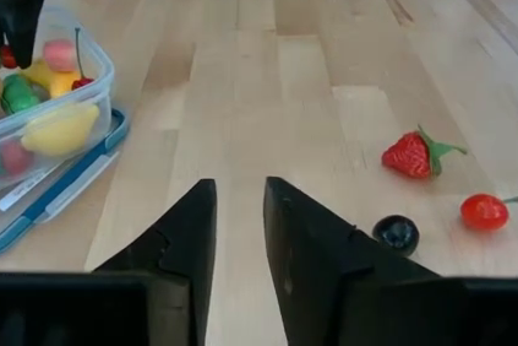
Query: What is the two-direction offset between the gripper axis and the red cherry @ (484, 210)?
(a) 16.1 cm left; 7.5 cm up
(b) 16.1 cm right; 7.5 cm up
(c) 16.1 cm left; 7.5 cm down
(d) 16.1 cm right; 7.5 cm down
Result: d
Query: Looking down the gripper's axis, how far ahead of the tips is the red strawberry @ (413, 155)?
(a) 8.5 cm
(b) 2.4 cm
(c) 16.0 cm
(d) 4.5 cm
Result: c
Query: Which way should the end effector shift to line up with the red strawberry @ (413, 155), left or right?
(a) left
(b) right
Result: b
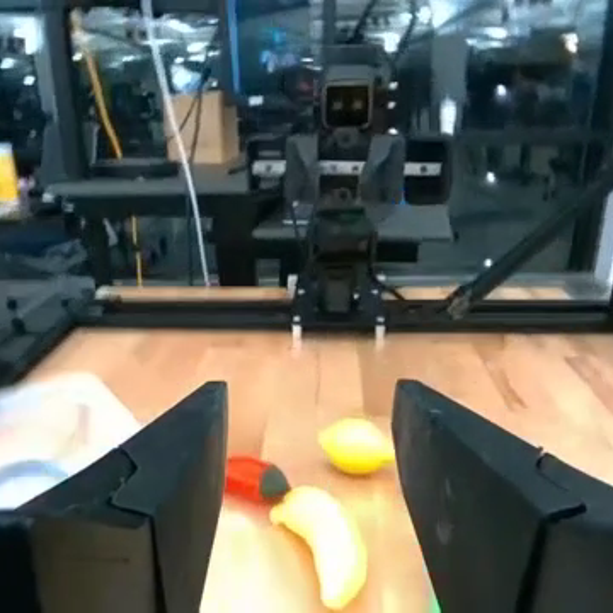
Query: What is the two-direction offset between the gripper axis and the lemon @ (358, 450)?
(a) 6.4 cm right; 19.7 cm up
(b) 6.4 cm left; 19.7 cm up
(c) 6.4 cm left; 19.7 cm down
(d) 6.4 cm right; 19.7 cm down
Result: d
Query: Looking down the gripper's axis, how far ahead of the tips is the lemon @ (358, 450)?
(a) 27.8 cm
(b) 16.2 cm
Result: a
